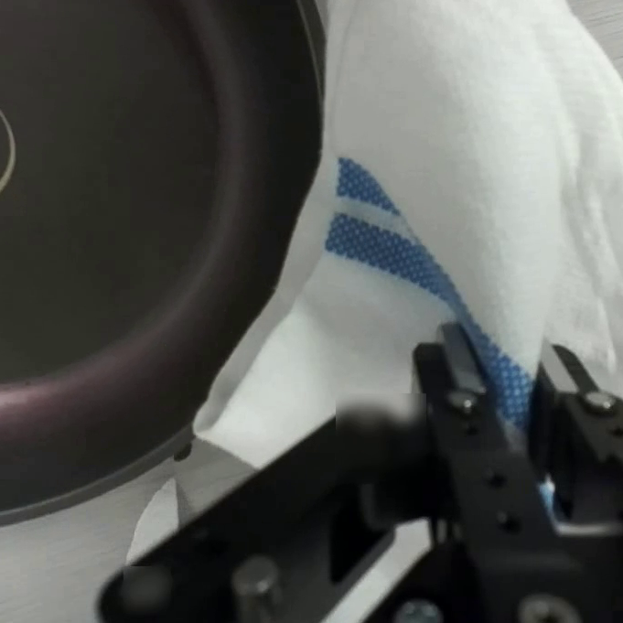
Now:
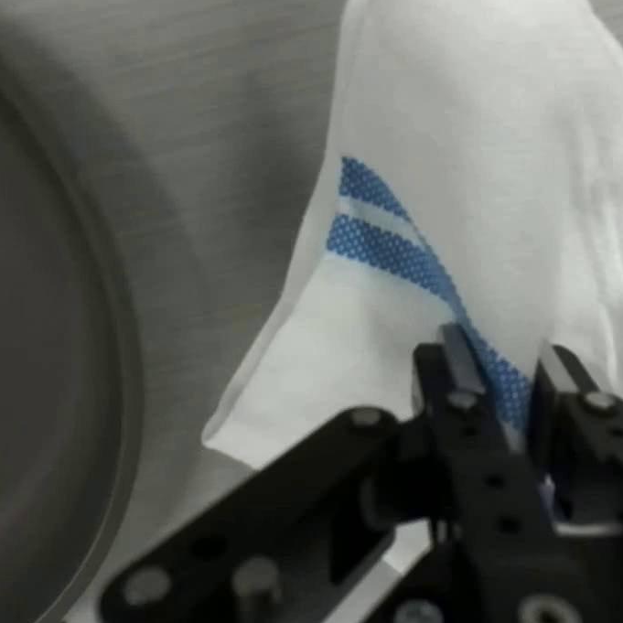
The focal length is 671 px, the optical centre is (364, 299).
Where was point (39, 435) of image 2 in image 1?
[183, 255]
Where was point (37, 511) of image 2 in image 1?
[182, 327]
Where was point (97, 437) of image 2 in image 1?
[242, 249]
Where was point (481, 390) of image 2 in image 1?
on the gripper
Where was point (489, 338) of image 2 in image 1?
moved
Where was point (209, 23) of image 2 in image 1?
out of view
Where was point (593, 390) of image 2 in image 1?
on the gripper
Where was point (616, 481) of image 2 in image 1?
on the gripper
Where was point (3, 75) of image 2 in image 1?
out of view
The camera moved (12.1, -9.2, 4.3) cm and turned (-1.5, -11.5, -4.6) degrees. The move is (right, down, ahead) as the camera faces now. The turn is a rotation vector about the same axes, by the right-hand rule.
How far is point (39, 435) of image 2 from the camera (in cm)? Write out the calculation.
Match in image 1: (183, 255)
Lens distortion: small
Without the rotation = (183, 255) rotated by (1.5, 11.5, 4.6) degrees = (326, 230)
Parallax in x = 326 − 39 = 287 px
Pixels from centre = 326 − 364 = -38 px
Depth = (focal length × move right − pixels from centre × move ahead) ÷ parallax = (671 × 12.1 − (-38) × 4.3) ÷ 287 = (8119.1 − (-163.4)) ÷ 287 = 8282.5 ÷ 287 = 28.9 cm
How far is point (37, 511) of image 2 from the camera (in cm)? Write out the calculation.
Match in image 1: (182, 327)
Lens distortion: small
Without the rotation = (182, 327) rotated by (1.5, 11.5, 4.6) degrees = (320, 300)
Parallax in x = 320 − 37 = 283 px
Pixels from centre = 320 − 364 = -44 px
Depth = (focal length × move right − pixels from centre × move ahead) ÷ parallax = (671 × 12.1 − (-44) × 4.3) ÷ 283 = (8119.1 − (-189.2)) ÷ 283 = 8308.3 ÷ 283 = 29.4 cm
